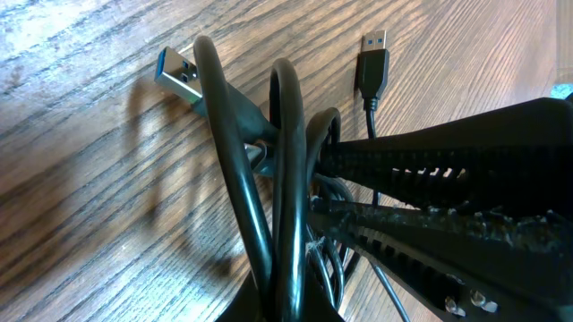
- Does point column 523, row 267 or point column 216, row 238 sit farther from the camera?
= point column 216, row 238
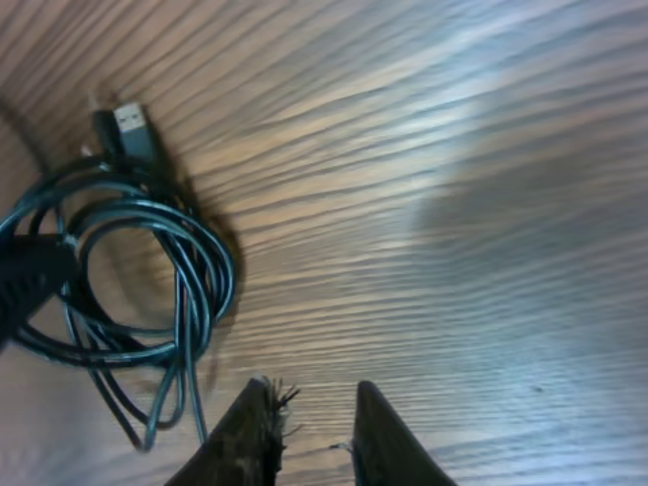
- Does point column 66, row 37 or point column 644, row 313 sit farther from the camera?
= point column 66, row 37
